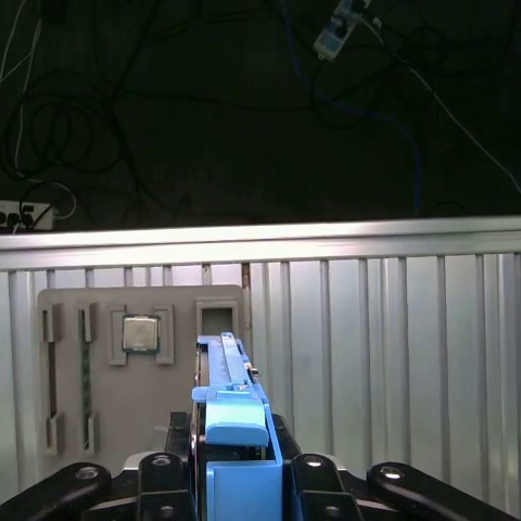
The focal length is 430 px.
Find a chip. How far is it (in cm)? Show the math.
Pixel: (140, 333)
Edges: (139, 351), (141, 314)
Size in pixels = sqrt((141 - 139)^2 + (351 - 314)^2) = 37 px
Real size: about 3.6 cm
Distance = focal length * real size / size in pixels = 430 * 3.6 / 37 = 41.8 cm
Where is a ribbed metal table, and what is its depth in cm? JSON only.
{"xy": [399, 358], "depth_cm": 43.9}
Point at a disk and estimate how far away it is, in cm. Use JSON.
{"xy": [228, 375], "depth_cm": 16.3}
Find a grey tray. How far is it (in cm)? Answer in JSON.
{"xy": [70, 370], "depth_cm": 42.8}
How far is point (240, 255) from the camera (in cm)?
43.8
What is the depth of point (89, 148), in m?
1.28
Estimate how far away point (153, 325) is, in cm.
41.8
